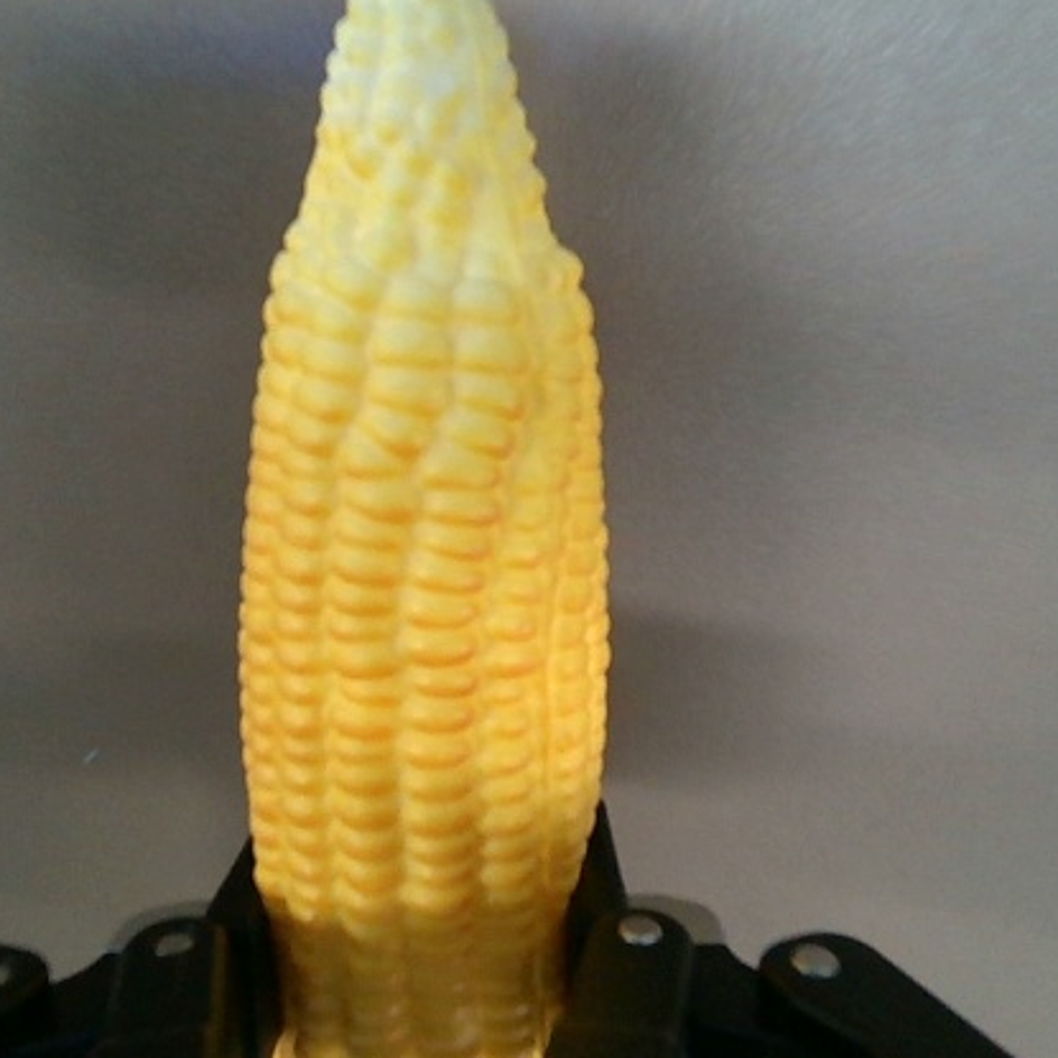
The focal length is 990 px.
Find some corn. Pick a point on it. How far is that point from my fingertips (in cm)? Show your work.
Where the fingertips would meet: at (436, 847), depth ≈ 16.4 cm
Corn: at (424, 613), depth ≈ 10.9 cm
Ahead = object depth - fingertip depth = 10.9 - 16.4 = -5.5 cm
Right of the fingertips ≈ 0.2 cm
Down from the fingertips ≈ -4.6 cm
Total distance = sqrt(ahead^2 + right^2 + down^2) = sqrt((-5.5)^2 + 0.2^2 + (-4.6)^2) = 7.2 cm
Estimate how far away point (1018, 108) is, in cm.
13.0
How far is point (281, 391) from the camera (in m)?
0.108
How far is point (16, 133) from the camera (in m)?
0.139
